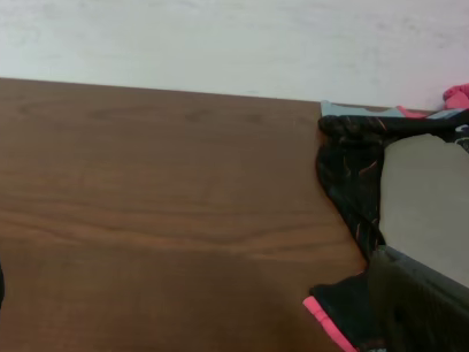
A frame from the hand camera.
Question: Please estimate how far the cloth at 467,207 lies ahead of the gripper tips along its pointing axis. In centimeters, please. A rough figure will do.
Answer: Around 23 centimeters

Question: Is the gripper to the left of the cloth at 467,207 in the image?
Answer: Yes

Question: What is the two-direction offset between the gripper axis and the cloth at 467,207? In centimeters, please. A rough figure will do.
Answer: Right: 27 centimeters, then down: 13 centimeters

